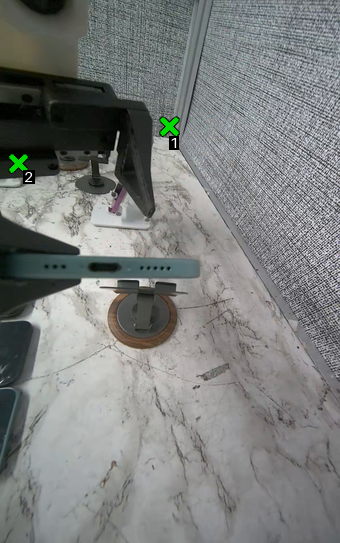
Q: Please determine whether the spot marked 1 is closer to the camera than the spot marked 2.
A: nope
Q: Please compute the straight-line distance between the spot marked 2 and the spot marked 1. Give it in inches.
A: 31.7
